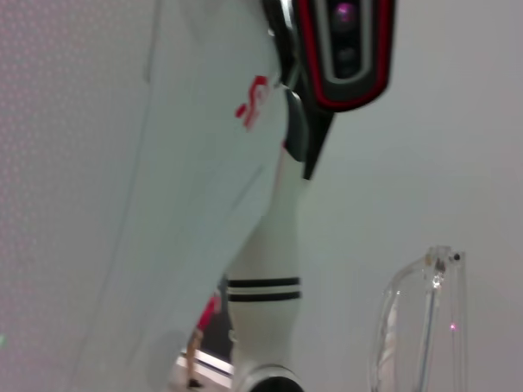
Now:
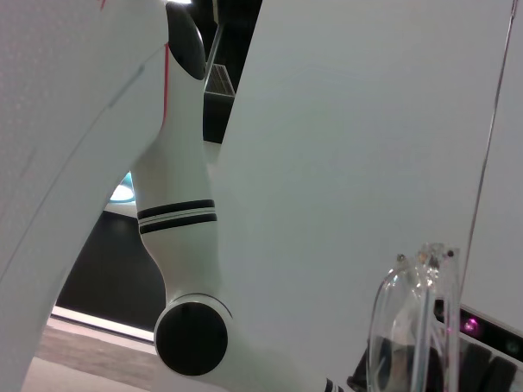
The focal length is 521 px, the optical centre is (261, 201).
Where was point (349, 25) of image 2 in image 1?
[442, 99]
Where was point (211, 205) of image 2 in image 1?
[298, 282]
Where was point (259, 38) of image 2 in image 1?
hidden
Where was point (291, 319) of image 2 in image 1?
[357, 390]
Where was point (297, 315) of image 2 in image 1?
[363, 386]
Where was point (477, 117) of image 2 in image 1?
out of view
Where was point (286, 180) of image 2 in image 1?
[365, 247]
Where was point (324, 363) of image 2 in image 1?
out of view
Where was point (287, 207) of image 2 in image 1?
[363, 274]
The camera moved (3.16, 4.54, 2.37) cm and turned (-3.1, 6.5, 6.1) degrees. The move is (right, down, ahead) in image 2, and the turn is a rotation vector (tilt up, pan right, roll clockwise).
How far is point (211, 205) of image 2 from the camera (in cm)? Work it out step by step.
Same point in image 1: (298, 282)
Lens distortion: small
Without the rotation = (298, 282) rotated by (3.1, -6.5, -6.1) degrees = (246, 252)
Shift in y = 252 - 205 = 47 px
Pixels from centre = 252 - 201 = 51 px
Depth = (focal length * move down - pixels from centre * move ahead) / shift = (521 * 4.54 - 51 * 2.37) / 47 = (2365.34 - 120.87) / 47 = 2244.47 / 47 = 47.8 cm
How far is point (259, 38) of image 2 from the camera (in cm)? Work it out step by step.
Same point in image 1: hidden, so can't triangulate
Depth ≈ 84.6 cm
